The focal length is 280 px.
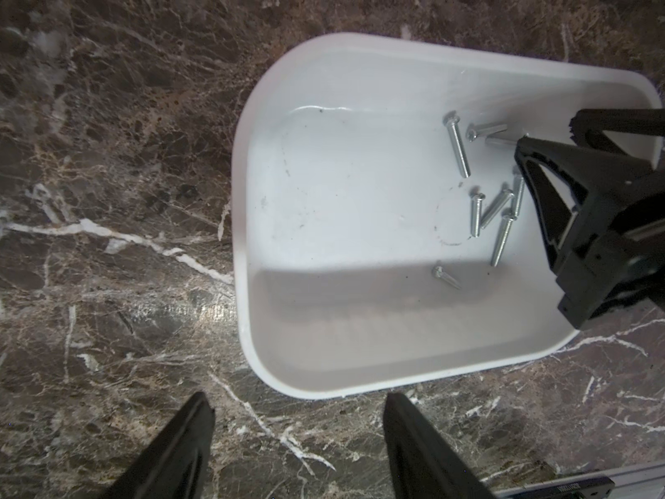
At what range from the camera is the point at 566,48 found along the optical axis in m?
0.211

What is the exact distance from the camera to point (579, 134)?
182 mm

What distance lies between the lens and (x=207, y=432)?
0.094 metres

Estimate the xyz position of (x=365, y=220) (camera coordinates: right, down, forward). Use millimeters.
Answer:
(21, -19, 196)

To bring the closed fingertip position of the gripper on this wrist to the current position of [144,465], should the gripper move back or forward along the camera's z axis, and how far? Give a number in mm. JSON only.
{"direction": "back", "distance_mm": 34}

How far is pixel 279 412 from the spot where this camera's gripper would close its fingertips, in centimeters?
15.3

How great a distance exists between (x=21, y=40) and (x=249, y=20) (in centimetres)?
10.4

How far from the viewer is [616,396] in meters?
0.395

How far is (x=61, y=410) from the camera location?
163mm

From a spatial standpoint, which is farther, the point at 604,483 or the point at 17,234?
the point at 604,483

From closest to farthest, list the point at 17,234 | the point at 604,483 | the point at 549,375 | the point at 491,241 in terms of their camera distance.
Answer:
the point at 17,234
the point at 491,241
the point at 549,375
the point at 604,483

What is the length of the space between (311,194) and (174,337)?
0.415ft

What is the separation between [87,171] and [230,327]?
12.0 centimetres

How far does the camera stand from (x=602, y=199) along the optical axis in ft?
0.417

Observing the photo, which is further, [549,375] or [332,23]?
[549,375]

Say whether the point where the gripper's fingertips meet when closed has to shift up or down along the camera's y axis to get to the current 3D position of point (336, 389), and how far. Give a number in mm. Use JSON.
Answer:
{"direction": "down", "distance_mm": 20}

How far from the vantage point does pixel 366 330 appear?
7.64 inches

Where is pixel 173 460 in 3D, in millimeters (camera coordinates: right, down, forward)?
(-41, 51, 67)

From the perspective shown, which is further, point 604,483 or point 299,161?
point 604,483

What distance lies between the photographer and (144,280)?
0.159 m

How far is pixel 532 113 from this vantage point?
0.201m

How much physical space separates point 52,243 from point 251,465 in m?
0.218

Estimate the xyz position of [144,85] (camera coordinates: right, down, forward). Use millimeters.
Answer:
(-96, -78, 132)

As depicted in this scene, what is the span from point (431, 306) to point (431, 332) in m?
0.030

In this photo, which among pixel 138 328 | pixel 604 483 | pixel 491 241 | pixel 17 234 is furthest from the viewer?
pixel 604 483

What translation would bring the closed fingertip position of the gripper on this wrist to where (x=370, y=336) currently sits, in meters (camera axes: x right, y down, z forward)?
(0.036, 0.004, 0.096)

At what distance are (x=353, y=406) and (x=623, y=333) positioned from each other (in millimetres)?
323
